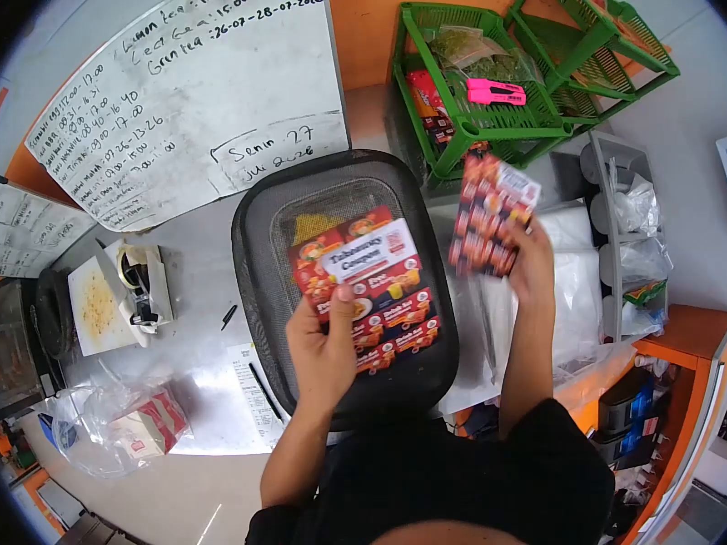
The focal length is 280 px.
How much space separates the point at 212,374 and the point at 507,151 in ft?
2.42

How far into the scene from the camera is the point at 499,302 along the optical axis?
484 mm

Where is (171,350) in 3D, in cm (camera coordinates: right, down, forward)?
(-41.9, 16.6, 48.4)

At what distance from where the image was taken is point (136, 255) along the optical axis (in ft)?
1.33

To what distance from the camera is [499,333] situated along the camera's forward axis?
19.15 inches

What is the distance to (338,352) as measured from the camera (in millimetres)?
235

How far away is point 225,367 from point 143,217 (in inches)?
14.46

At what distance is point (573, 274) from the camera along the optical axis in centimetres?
45.3

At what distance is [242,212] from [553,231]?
625 mm

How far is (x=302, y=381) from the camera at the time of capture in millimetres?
242

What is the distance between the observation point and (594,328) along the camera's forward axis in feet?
1.47

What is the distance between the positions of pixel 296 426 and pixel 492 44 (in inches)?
23.64

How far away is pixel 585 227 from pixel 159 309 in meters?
0.93

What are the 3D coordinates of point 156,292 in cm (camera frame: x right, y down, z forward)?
(-41.5, 3.8, 44.3)

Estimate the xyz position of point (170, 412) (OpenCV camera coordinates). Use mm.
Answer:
(-448, 315, 464)

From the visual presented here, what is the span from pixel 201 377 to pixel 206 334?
9.9cm

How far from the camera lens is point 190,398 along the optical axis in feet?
1.60

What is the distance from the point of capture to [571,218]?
0.48m
